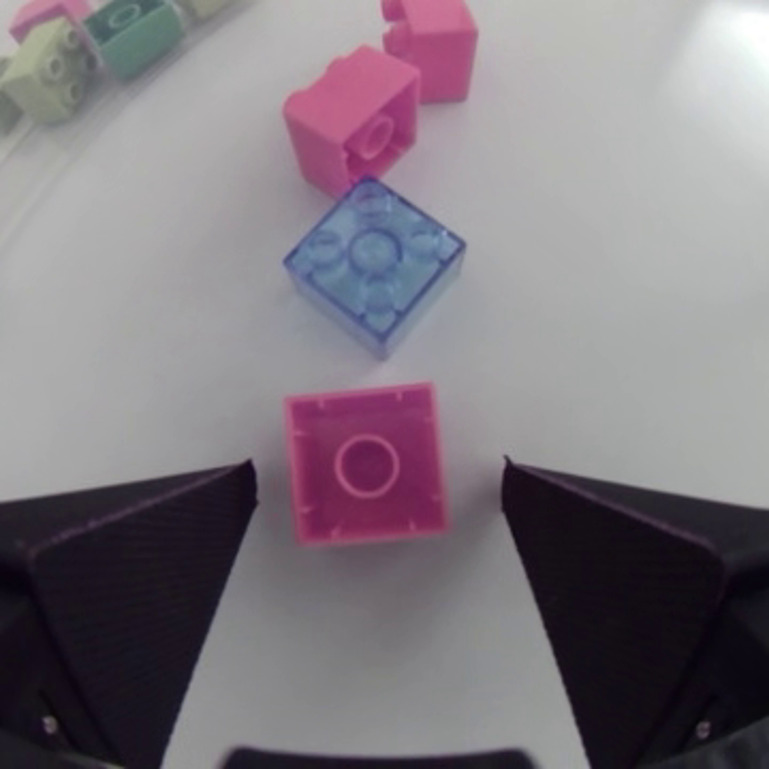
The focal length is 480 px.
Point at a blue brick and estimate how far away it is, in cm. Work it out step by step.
Location: (377, 259)
Edges: (330, 315), (418, 210)
Apparent size = √((418 - 330)² + (315 - 210)²) = 137 px
Actual size ≈ 3.3 cm
Depth = focal length × actual size / apparent size = 480 × 3.3 / 137 = 11.6 cm
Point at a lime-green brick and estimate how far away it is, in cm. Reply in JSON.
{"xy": [52, 99], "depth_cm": 13.8}
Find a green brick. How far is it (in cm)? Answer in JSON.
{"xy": [133, 28], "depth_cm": 12.9}
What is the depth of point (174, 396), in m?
0.123
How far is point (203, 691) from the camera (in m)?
0.104
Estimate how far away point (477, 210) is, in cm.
13.2
